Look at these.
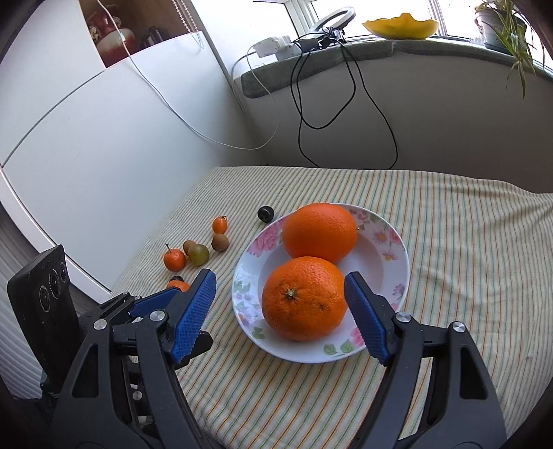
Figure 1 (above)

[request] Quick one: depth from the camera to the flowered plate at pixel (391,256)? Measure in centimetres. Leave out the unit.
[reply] 17.9
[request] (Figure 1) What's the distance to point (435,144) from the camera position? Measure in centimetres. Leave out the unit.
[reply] 36.3
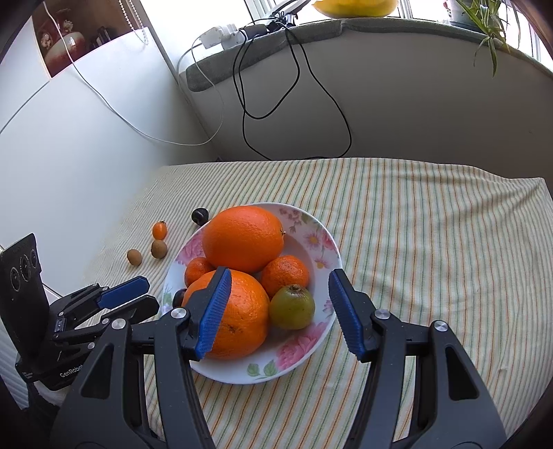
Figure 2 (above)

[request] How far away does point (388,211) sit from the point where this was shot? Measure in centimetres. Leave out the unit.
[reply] 20.5
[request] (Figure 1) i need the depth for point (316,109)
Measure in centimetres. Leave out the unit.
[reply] 46.9
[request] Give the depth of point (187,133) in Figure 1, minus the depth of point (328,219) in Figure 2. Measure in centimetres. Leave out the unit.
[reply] 24.5
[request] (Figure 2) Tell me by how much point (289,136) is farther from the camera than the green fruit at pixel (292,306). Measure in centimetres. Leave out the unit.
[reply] 37.3
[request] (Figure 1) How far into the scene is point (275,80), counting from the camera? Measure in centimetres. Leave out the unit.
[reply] 45.7
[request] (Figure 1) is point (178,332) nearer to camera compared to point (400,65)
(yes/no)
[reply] Yes
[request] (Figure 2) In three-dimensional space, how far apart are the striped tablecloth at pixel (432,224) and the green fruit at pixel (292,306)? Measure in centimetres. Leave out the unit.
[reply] 16.3
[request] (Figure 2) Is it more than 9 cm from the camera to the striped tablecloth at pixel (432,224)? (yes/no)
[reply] Yes
